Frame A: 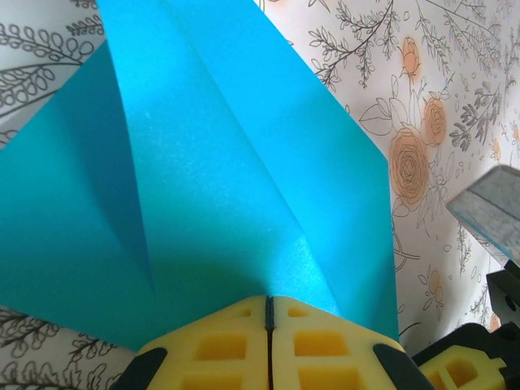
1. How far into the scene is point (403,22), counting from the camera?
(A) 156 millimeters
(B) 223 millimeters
(A) 156 millimeters
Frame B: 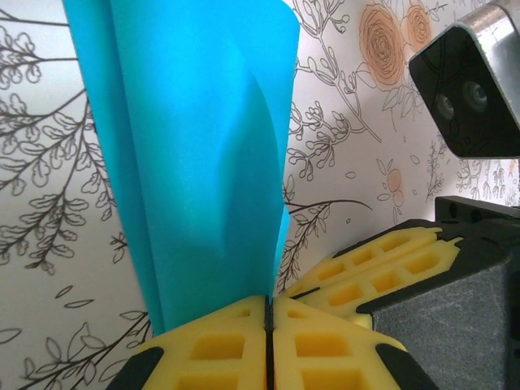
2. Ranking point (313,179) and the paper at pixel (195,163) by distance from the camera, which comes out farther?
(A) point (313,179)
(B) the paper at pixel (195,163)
(A) point (313,179)
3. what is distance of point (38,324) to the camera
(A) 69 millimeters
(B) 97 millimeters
(A) 69 millimeters
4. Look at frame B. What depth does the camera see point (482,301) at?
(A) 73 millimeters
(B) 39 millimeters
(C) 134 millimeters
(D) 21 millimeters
(A) 73 millimeters
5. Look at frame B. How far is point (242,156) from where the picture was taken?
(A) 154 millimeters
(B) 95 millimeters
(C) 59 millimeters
(B) 95 millimeters
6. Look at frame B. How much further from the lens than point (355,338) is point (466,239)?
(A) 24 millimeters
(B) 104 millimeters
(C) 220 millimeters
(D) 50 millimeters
(A) 24 millimeters
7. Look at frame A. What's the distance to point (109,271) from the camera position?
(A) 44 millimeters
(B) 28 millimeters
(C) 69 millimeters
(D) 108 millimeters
(C) 69 millimeters
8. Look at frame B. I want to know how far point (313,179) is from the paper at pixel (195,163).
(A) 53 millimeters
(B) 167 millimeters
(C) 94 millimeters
(A) 53 millimeters
